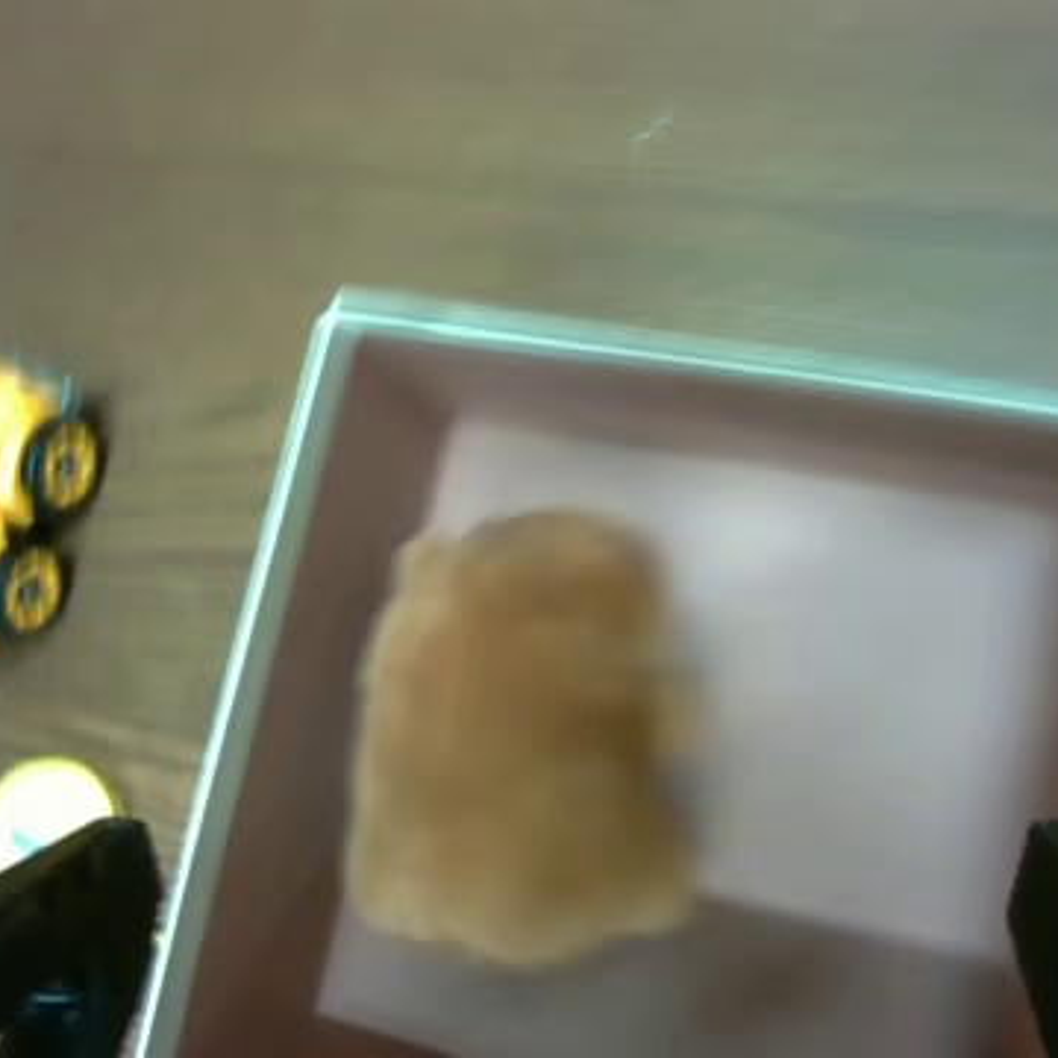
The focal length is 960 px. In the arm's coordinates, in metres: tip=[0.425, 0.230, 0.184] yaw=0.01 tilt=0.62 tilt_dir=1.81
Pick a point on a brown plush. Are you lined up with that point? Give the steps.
Brown plush: pixel (515, 865)
Spot straight below the gripper: (665, 770)
Gap right in the picture ≈ -0.032 m
Gap up in the picture ≈ -0.020 m
Picture right, in the arm's axes = (cos(yaw), sin(yaw)) = (cos(0.01), sin(0.01)) = (1.000, 0.010)
Picture up, in the arm's axes = (-sin(yaw), cos(yaw)) = (-0.010, 1.000)
Move = gap right × picture right + gap up × picture up = -0.032 × (1.000, 0.010) + (-0.020) × (-0.010, 1.000) = (-0.032, -0.020) m
Target = tip + move = (0.425, 0.230) + (-0.032, -0.020) = (0.393, 0.210) m
Distance to move = √((-0.032)² + (-0.020)²) = 0.038 m
Lined up (within 0.02 m)? 0.038 ≥ 0.02, so no
